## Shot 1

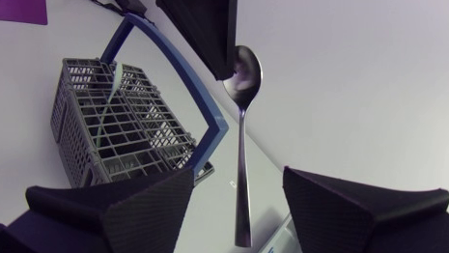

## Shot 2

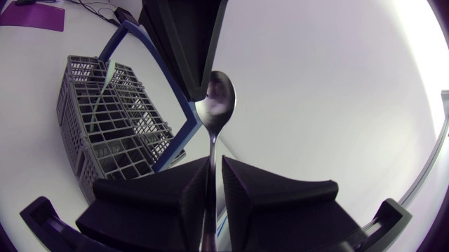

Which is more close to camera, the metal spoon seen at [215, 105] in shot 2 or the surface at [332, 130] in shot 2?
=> metal spoon seen at [215, 105] in shot 2
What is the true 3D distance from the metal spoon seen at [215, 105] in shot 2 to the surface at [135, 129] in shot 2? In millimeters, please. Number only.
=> 136
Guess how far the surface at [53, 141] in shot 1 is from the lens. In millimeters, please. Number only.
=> 262
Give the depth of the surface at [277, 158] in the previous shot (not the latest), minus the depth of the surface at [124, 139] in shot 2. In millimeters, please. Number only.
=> 555
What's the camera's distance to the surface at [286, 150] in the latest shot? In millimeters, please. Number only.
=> 630
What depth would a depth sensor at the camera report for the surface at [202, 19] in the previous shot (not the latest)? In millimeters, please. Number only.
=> 126
